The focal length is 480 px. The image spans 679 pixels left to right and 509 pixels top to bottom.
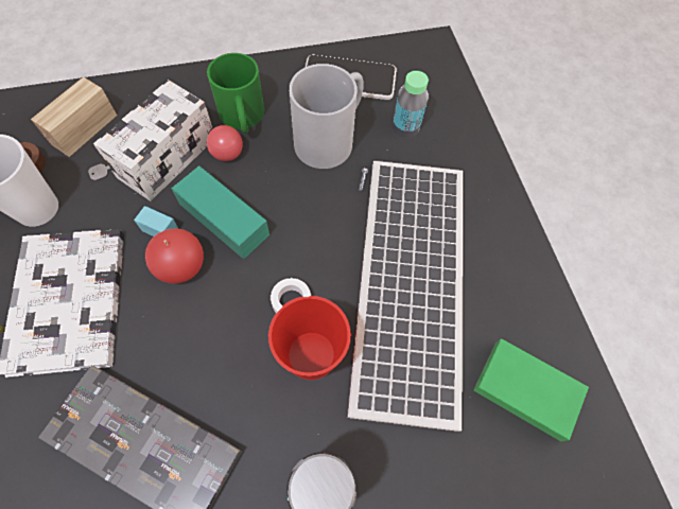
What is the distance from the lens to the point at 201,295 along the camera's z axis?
62.0cm

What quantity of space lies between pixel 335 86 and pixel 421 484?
51.5 centimetres

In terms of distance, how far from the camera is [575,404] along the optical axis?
0.56 meters

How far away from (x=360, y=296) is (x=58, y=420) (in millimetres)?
369

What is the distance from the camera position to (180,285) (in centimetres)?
62.5

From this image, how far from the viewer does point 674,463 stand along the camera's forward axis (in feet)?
4.72

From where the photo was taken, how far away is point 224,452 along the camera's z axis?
52.3 cm

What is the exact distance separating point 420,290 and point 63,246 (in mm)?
465

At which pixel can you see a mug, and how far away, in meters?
(324, 130), 0.632 meters

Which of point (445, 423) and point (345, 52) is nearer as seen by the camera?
point (445, 423)

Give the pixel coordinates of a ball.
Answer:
(224, 143)

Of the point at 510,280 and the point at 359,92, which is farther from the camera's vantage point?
the point at 359,92

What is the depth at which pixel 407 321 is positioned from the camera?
596 millimetres

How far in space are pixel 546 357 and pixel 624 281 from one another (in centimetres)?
131.5

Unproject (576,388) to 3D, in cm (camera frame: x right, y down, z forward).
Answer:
(27.6, 15.6, 56.2)

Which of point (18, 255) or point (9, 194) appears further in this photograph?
point (18, 255)

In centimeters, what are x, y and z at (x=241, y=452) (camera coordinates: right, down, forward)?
(-11.0, 22.1, 53.9)

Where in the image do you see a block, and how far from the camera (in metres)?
[74,117], 0.675 metres

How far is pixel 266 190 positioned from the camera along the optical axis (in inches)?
27.17

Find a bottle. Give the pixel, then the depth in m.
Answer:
(411,105), 0.676 m

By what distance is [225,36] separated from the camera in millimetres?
2130
